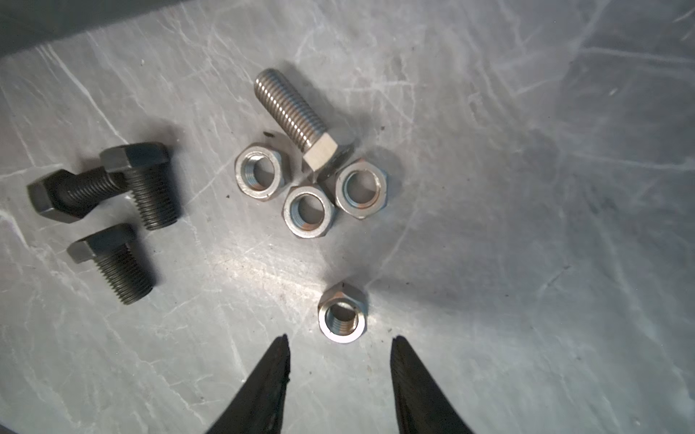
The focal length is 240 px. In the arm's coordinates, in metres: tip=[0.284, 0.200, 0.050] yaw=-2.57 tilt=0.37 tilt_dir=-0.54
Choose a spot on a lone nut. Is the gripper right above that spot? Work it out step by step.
Lone nut: pixel (342, 319)
Going straight down, the gripper lands at: (347, 304)
Gap right in the image ≈ -0.003 m
Gap up in the image ≈ -0.008 m
Image right, in the arm's axes = (cos(yaw), sin(yaw)) = (cos(-2.57), sin(-2.57)) = (-0.841, -0.541)
Image up, in the arm's axes = (-sin(yaw), cos(yaw)) = (0.541, -0.841)
Move = gap right × image right + gap up × image up = -0.003 × (-0.841, -0.541) + (-0.008) × (0.541, -0.841) = (-0.002, 0.008) m
Target = tip + move = (0.284, 0.200) + (-0.002, 0.008) = (0.282, 0.208) m
Distance to move = √((-0.002)² + 0.008²) = 0.008 m
Lined up (within 0.02 m)? 0.008 < 0.02, so yes
